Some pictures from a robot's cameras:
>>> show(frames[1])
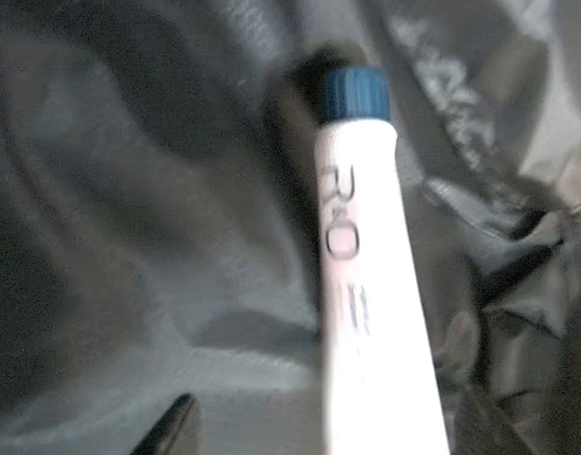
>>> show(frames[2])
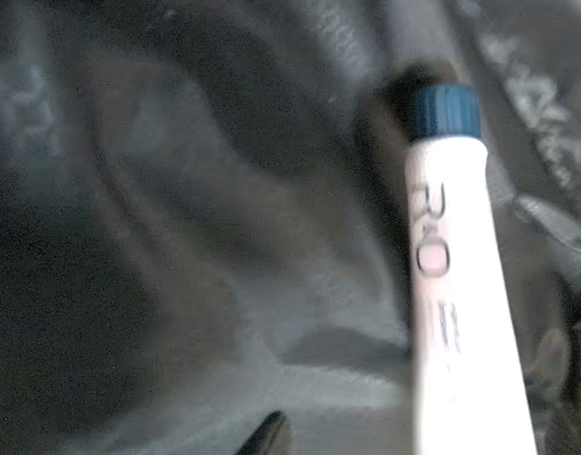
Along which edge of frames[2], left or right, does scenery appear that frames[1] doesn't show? left
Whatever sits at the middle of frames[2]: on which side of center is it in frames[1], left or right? left
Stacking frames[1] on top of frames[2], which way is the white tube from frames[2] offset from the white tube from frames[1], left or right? right
